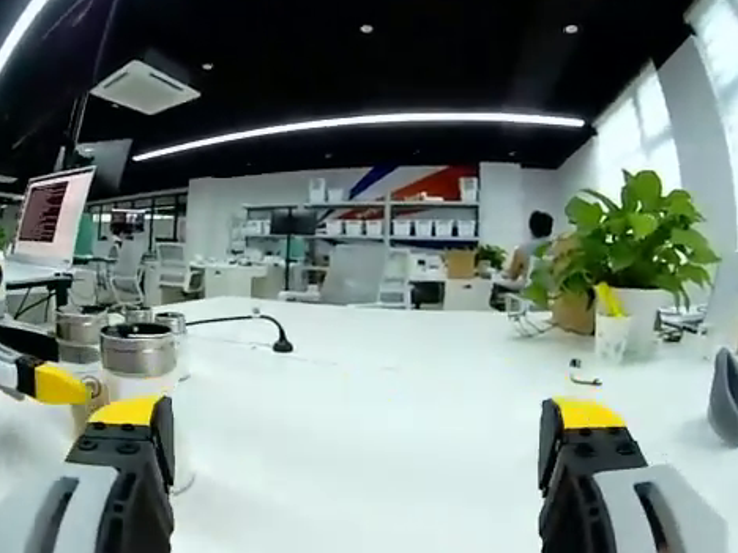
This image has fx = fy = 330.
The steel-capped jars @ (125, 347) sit 16 centimetres from the camera.
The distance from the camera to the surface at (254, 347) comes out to 59 centimetres.
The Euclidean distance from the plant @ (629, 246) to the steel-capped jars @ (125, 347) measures 71 centimetres.
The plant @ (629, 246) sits 47 centimetres from the camera.
